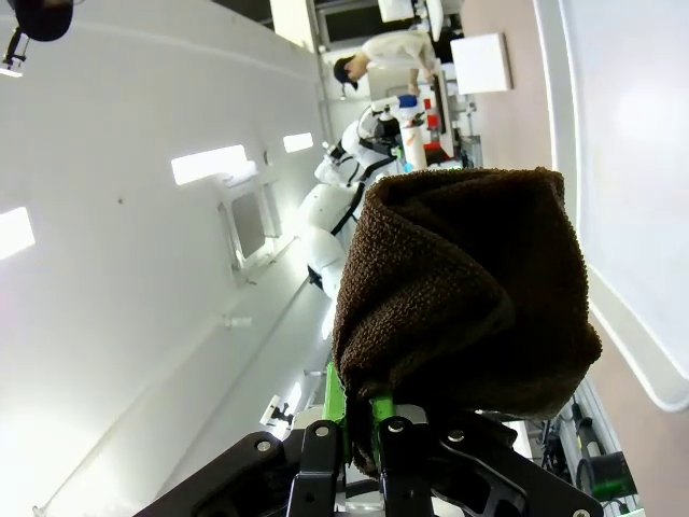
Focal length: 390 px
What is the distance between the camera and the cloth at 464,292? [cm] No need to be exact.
11 cm.
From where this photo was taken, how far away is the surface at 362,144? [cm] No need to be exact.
114 cm.
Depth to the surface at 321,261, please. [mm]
1113 mm.
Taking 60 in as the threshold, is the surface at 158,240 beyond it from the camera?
Yes.
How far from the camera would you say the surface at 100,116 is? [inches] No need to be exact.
69 in.
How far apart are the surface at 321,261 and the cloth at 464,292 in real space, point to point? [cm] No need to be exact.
101 cm.
